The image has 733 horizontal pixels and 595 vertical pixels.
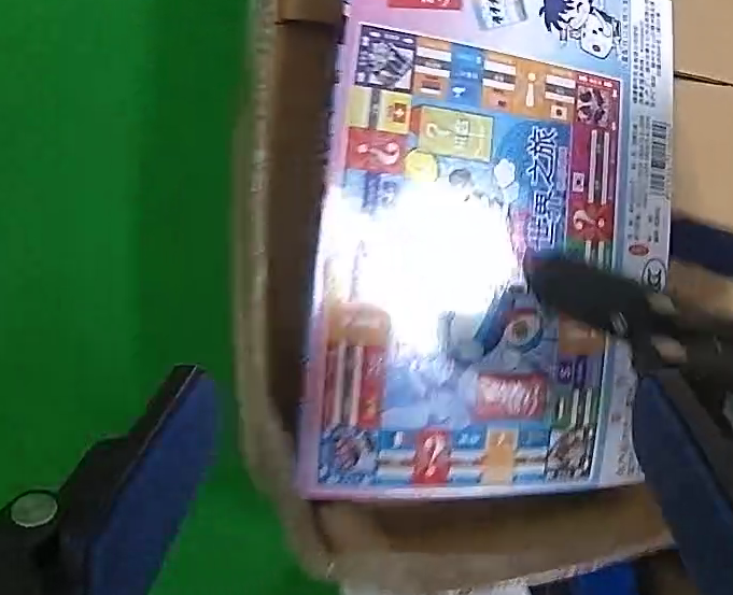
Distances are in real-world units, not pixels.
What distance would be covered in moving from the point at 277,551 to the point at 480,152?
0.154 meters

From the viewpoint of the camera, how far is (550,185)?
0.197 m

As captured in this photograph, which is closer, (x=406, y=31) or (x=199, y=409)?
(x=199, y=409)

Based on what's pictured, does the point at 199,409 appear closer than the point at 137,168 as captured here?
Yes

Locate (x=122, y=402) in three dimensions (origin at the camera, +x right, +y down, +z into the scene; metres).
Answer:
(-0.081, 0.037, 0.210)

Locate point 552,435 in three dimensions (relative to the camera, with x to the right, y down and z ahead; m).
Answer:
(0.057, 0.044, 0.200)

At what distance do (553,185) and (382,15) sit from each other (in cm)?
7.4

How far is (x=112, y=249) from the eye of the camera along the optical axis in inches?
8.19

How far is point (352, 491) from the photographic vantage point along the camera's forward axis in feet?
0.616

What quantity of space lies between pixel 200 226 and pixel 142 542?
14.4cm

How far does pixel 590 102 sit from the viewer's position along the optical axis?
0.199 m

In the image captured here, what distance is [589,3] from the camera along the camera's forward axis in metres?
0.196

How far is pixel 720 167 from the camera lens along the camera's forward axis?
0.257 m

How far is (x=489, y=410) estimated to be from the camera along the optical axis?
0.195 metres

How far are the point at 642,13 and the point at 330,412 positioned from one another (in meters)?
0.167

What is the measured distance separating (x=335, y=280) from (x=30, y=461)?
0.412 ft

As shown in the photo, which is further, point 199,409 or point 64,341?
point 64,341

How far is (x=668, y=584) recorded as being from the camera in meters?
0.241

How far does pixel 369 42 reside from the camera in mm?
181

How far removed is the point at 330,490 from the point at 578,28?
163 mm

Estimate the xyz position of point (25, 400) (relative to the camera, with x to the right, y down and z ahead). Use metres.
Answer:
(-0.115, 0.038, 0.203)
